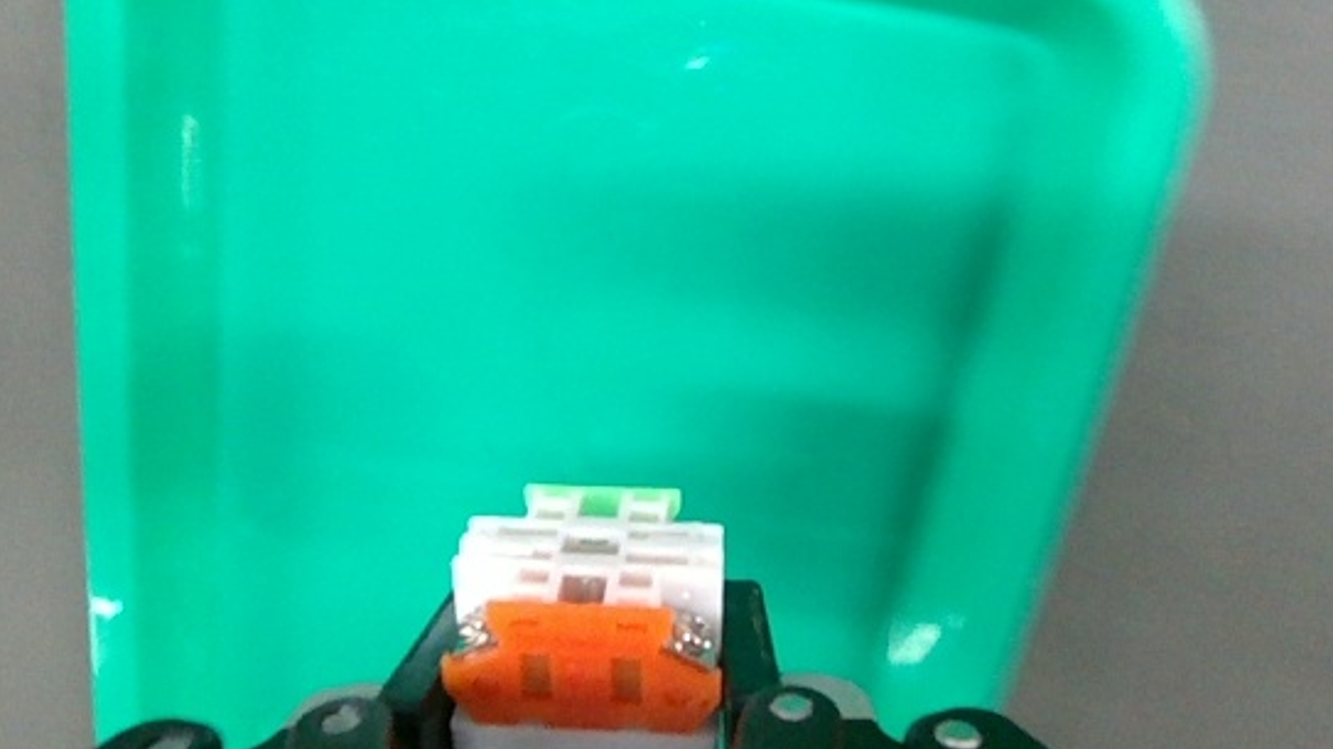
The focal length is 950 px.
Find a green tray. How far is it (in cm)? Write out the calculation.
Location: (511, 155)
Endpoints: (77, 262), (1156, 231)
Span in pixels = sqrt((1156 - 77)^2 + (262 - 231)^2) = 1079 px
Actual span: about 27.6 cm
Depth = focal length * actual span / span in pixels = 950 * 27.6 / 1079 = 24.3 cm
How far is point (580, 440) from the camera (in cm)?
28.5
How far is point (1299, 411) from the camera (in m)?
0.267
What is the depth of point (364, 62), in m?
0.254
